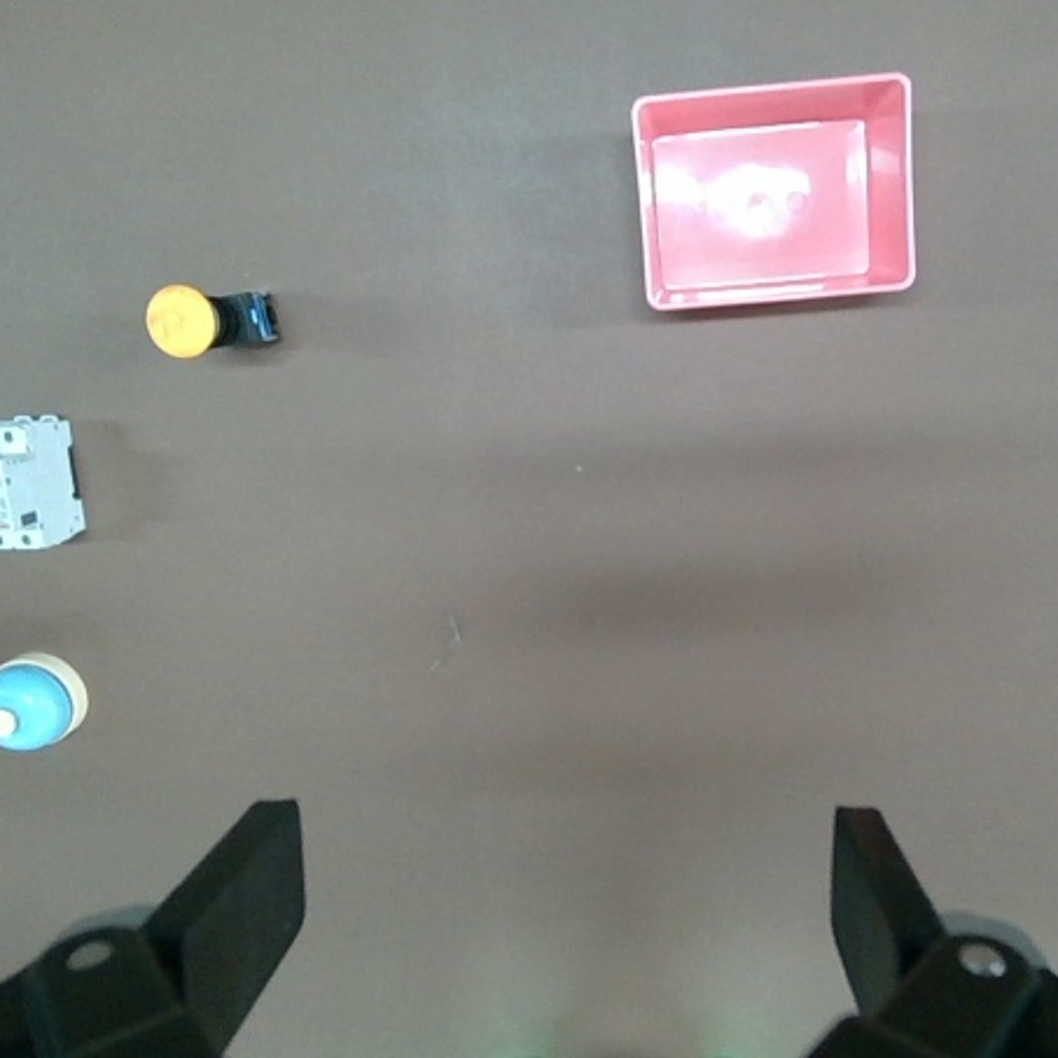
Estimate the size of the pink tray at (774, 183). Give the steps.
True span: about 15.0 cm
Edge pixels: (641, 205), (908, 180)
Span in the image = sqrt((908 - 641)^2 + (205 - 180)^2) = 268 px
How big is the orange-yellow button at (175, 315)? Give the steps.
True span: about 3.8 cm
Edge pixels: (155, 295), (206, 346)
Span in the image = sqrt((206 - 155)^2 + (346 - 295)^2) = 72 px
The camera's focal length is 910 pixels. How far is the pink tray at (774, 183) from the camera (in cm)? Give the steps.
Depth = focal length * true span / span in the image = 910 * 15.0 / 268 = 50.9 cm
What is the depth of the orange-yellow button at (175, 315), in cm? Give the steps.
Depth = focal length * true span / span in the image = 910 * 3.8 / 72 = 48.0 cm
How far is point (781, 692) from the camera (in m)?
0.60
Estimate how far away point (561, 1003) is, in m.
0.66
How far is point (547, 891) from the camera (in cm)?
63.8
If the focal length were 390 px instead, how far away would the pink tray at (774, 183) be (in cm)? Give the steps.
Depth = focal length * true span / span in the image = 390 * 15.0 / 268 = 21.8 cm
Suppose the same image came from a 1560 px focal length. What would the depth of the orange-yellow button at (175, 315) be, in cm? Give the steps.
Depth = focal length * true span / span in the image = 1560 * 3.8 / 72 = 82.3 cm
